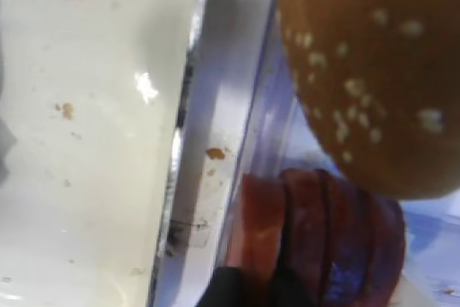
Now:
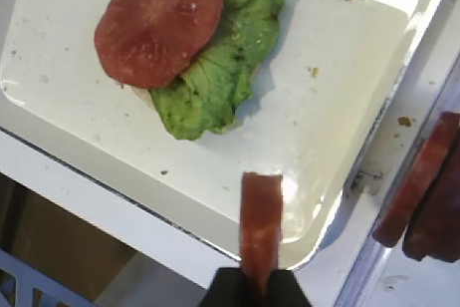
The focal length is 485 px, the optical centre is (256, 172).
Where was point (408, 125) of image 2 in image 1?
[222, 157]
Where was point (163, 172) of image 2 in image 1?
out of view
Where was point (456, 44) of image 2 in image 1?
[254, 40]
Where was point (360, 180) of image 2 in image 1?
[181, 233]
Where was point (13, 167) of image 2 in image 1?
out of view
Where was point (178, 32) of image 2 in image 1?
out of view
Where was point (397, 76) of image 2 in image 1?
[178, 123]
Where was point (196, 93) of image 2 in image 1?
out of view
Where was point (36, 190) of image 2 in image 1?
out of view
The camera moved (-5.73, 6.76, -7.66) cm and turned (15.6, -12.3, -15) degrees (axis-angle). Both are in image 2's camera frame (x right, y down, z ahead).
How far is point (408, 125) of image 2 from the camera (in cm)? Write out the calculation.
In image 1: (222, 157)
Lens distortion: small
With the camera's turn undone = (222, 157) rotated by (-15.6, 12.3, 15) degrees = (314, 296)
Parallax in y = 296 - 125 = 171 px
Pixels from centre = 296 - 172 = 124 px
Depth = (focal length * move down - pixels from centre * move ahead) / parallax = (485 * 6.76 - 124 * (-7.66)) / 171 = (3278.6 - (-949.84)) / 171 = 4228.44 / 171 = 24.7 cm
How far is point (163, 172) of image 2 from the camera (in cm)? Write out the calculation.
In image 1: out of view, so can't triangulate
Depth ~ 29.5 cm
